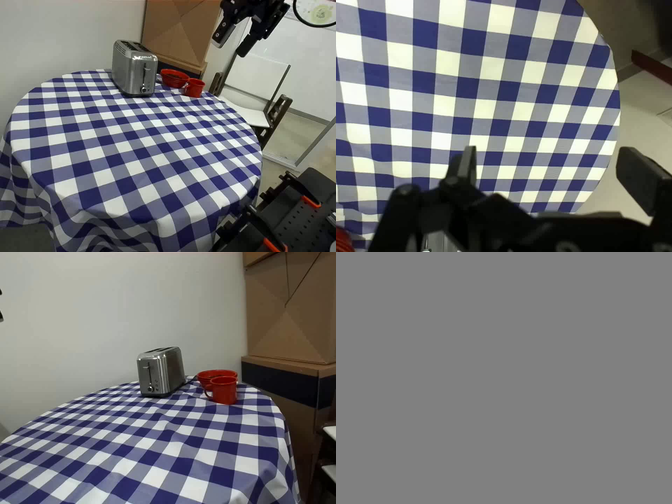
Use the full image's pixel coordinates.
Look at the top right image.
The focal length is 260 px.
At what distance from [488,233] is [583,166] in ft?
2.00

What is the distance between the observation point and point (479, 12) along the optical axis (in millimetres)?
415

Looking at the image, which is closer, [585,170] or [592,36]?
[592,36]

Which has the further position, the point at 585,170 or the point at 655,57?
the point at 655,57

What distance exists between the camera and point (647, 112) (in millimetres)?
1082

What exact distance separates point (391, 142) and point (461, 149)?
146 millimetres

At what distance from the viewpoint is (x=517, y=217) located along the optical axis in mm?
86

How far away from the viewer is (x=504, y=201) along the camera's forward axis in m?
0.10

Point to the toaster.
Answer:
(436, 242)

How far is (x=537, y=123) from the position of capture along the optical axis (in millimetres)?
560

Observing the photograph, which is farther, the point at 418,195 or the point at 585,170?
the point at 585,170

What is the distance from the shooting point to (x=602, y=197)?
0.87m

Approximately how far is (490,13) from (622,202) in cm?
71.5

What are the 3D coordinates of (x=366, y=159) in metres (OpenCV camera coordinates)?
(-0.291, 0.070, 0.537)

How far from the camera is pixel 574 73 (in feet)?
1.66

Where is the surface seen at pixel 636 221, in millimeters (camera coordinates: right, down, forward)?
(49, 35, 95)

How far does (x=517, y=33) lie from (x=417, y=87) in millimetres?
205

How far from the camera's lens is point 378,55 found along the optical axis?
16.76 inches
